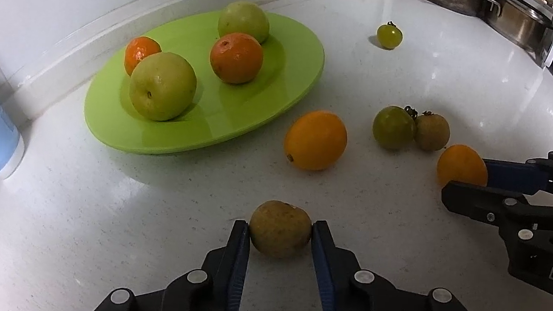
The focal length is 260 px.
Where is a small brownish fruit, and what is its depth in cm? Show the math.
Location: (279, 227)
Opposite edges: (250, 219), (308, 241)
Size in the image = √((308 − 250)² + (241 − 219)²) = 62 px
Physical size ≈ 2.8 cm
Depth = focal length × physical size ÷ size in the image = 260 × 2.8 ÷ 62 = 11.7 cm
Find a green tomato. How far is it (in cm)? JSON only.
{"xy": [390, 37], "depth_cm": 23.4}
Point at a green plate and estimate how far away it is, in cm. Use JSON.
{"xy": [222, 111], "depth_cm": 17.1}
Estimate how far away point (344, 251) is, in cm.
9.2
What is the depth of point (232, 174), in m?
0.155
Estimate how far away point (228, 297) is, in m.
0.071
